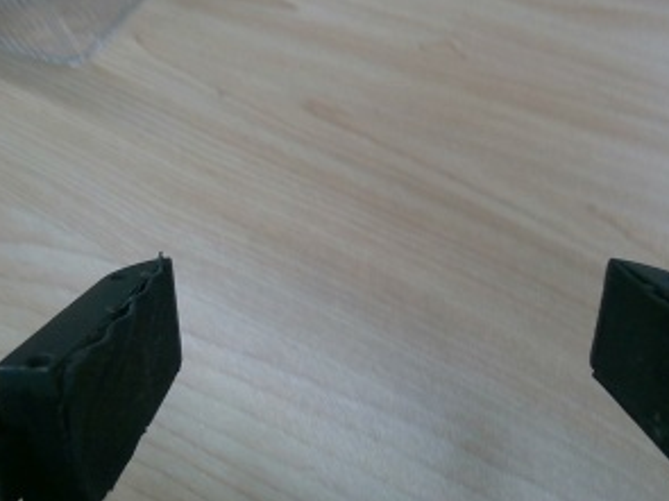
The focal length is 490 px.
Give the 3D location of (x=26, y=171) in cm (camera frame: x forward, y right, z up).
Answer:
(19.2, -11.9, 3.1)

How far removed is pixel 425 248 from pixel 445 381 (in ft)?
0.154

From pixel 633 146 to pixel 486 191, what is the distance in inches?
2.61

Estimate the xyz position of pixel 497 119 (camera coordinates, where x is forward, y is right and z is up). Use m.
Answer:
(0.201, 0.067, 0.054)

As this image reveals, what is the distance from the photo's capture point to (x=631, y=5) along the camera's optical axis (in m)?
0.235

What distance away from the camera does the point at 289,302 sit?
163mm

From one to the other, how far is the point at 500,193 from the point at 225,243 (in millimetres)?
102

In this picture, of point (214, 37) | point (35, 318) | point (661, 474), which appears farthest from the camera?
point (214, 37)

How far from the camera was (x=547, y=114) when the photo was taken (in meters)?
0.202

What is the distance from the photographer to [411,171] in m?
0.189

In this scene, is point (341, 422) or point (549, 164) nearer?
point (341, 422)

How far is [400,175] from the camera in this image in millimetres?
188

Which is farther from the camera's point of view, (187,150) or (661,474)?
(187,150)

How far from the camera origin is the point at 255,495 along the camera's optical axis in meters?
0.136

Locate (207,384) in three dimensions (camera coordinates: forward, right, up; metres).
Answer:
(0.151, -0.039, -0.041)

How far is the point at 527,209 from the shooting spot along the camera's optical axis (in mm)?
180

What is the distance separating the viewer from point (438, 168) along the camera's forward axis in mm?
189

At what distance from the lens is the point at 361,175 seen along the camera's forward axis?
0.188 metres

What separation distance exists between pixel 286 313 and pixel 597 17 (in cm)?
20.6

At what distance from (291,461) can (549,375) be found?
83 mm

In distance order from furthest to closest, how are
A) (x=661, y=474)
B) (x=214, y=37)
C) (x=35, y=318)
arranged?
(x=214, y=37), (x=35, y=318), (x=661, y=474)

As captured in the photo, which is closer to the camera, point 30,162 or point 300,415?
point 300,415

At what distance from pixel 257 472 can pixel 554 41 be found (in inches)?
8.56
